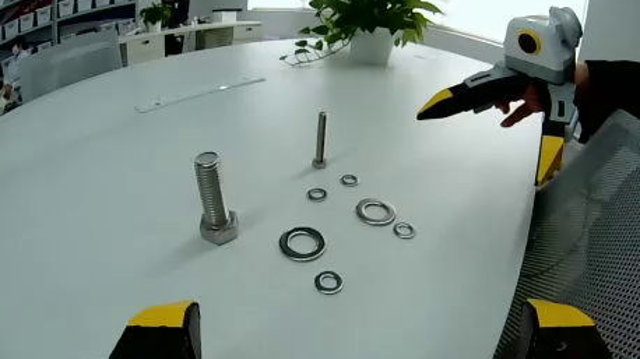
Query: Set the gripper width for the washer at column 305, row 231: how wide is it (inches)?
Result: Around 1.4 inches
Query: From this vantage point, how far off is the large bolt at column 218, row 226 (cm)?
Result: Around 20.8 centimeters
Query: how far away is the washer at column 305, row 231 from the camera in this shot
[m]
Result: Around 0.236 meters
